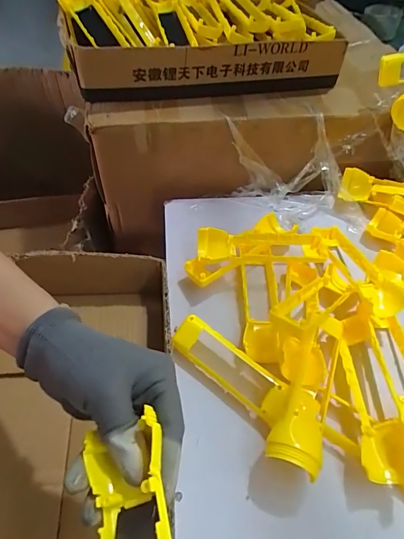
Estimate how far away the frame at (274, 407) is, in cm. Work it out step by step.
Edges: (172, 344), (322, 447)
Physical size: about 18.3 cm
Size in pixels = sqrt((322 - 172)^2 + (447 - 344)^2) = 182 px
Focal length: about 370 px
Distance from the camera = focal length * physical size / size in pixels = 370 * 18.3 / 182 = 37.2 cm
